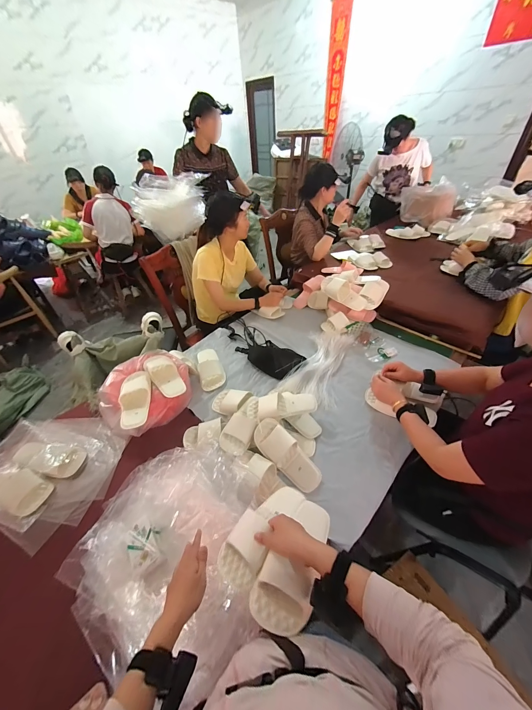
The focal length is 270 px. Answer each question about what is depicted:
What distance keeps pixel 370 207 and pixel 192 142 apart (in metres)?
1.401

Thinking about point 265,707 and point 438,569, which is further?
point 438,569

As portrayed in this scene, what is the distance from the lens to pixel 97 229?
203.3 cm

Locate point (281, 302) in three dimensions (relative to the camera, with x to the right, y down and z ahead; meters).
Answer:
(0.084, -0.278, 1.419)

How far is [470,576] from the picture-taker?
0.986 meters

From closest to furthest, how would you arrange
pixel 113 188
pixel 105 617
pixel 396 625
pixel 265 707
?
1. pixel 265 707
2. pixel 396 625
3. pixel 105 617
4. pixel 113 188

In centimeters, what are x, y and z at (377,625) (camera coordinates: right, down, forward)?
(14.4, 34.6, 34.1)

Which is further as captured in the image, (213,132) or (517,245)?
(213,132)

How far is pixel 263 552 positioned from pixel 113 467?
57.6 cm

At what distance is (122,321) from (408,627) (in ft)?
8.754

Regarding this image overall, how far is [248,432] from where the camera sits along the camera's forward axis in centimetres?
83.5

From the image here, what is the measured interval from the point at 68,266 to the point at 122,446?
2120 millimetres

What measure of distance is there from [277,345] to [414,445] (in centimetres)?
64.6

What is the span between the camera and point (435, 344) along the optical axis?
1.132m

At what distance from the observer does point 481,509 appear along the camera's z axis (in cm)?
68.9

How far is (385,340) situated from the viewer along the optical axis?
45.34 inches

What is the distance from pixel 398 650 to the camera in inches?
12.58

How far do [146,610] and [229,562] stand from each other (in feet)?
0.764

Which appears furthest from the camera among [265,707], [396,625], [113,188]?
[113,188]

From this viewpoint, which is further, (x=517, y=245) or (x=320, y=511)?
(x=517, y=245)

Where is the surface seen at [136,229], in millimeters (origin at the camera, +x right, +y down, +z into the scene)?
(-1043, -1011, 2139)

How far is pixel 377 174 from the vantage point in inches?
75.68

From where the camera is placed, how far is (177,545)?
64.9cm
